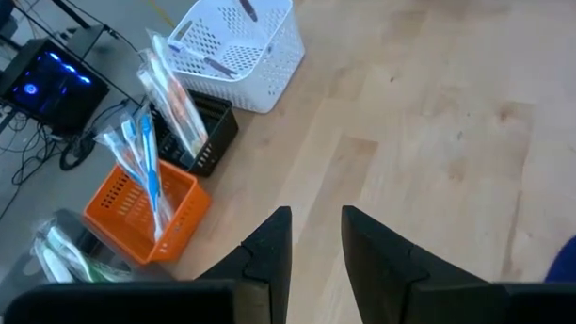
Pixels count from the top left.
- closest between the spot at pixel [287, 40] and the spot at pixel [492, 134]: spot at pixel [492, 134]
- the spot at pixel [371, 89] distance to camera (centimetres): 40
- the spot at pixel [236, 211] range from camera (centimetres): 39
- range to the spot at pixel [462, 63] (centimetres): 36
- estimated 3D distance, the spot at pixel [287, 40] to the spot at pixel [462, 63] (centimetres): 22
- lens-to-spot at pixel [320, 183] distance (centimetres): 36
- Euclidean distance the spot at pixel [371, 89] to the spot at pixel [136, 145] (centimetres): 32
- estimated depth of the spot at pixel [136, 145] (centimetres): 41
